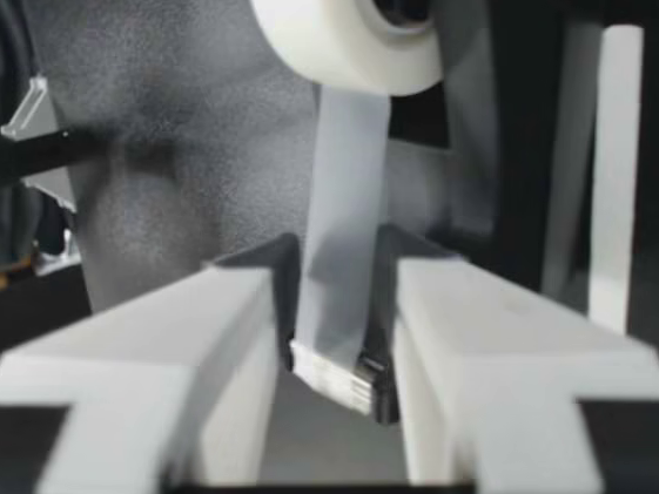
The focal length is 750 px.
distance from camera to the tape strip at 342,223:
15.3 centimetres.
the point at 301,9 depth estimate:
13.7 centimetres.
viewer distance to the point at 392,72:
15.0 centimetres.
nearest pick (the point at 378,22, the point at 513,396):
The point at 513,396.
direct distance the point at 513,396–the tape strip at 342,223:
9.3 centimetres.
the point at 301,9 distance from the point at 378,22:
1.6 centimetres.
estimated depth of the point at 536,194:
15.9 centimetres.
